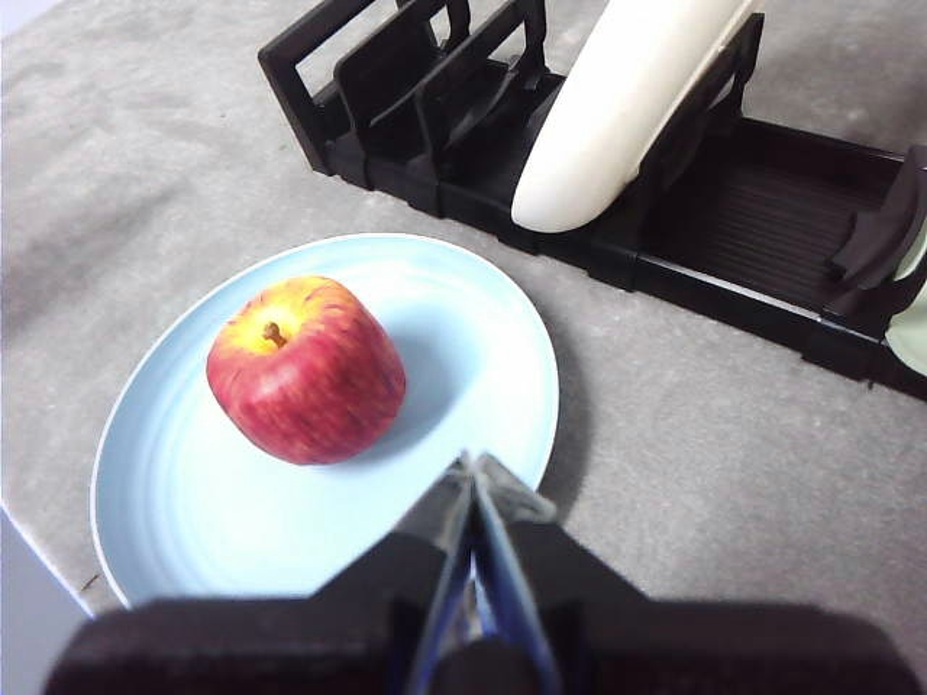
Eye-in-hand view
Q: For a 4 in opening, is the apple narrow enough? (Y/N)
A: Y
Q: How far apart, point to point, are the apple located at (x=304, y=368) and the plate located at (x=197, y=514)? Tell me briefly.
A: Around 3.9 in.
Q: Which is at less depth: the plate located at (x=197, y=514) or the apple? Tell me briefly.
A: The apple is closer to the camera.
